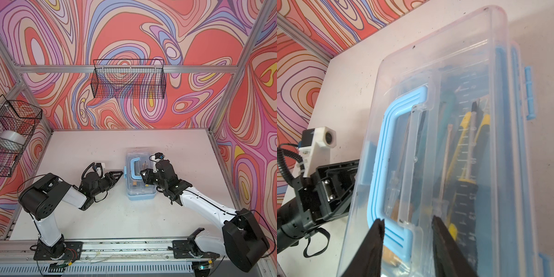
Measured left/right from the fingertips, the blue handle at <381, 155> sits 2.1 centimeters left.
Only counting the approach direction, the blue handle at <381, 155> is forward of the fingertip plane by 6.7 centimeters.
